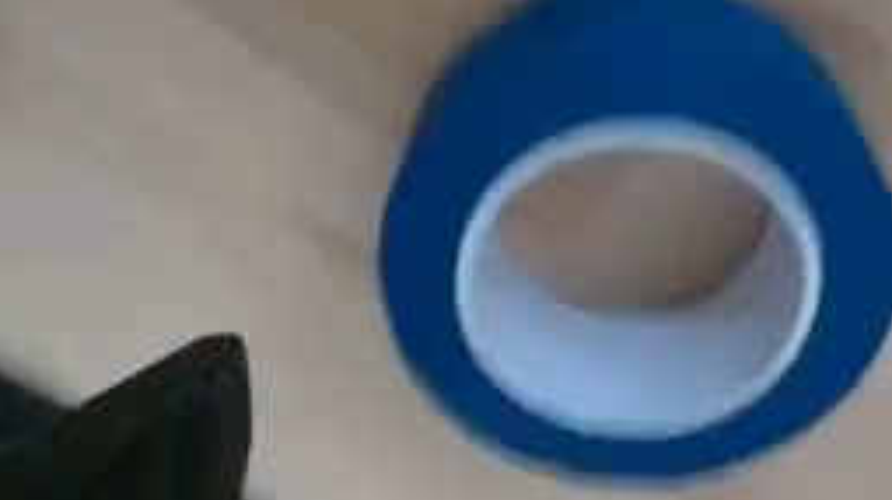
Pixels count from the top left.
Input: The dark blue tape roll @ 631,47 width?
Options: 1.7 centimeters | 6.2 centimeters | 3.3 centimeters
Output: 6.2 centimeters
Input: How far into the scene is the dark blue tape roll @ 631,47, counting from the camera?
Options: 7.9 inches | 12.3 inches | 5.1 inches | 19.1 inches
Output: 5.1 inches
